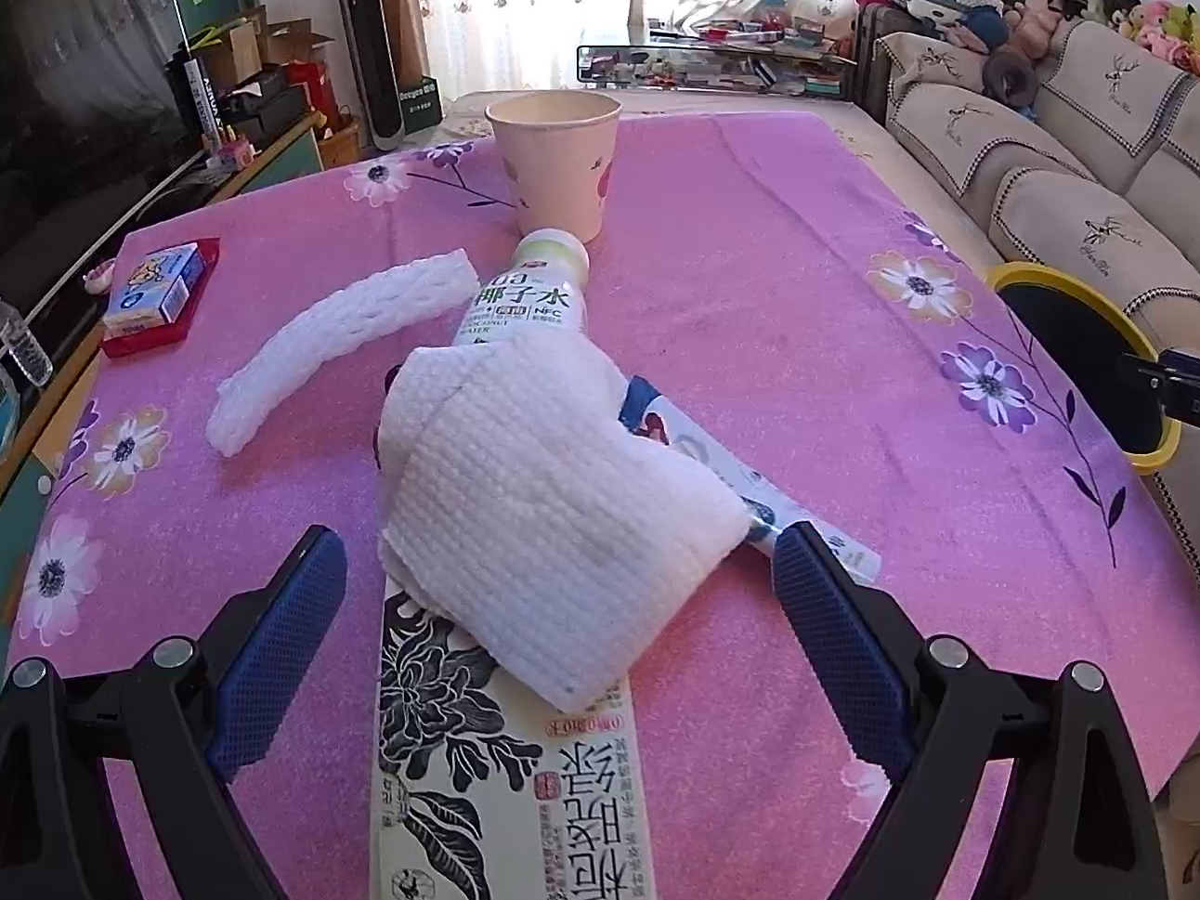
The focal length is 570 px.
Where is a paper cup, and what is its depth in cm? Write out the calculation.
Position in the image: (554, 160)
Edges: (500, 156), (609, 171)
Apparent size = sqrt((609 - 500)^2 + (171 - 156)^2) = 110 px
Real size: about 6.2 cm
Depth = focal length * real size / apparent size = 570 * 6.2 / 110 = 32.1 cm
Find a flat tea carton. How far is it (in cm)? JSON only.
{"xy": [511, 809], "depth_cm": 11.6}
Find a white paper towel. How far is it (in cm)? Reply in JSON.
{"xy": [549, 502], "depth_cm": 14.8}
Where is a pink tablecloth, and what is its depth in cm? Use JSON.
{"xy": [790, 289], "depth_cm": 30.1}
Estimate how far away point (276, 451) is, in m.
0.243
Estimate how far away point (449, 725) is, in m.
0.132
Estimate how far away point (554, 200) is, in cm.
31.7
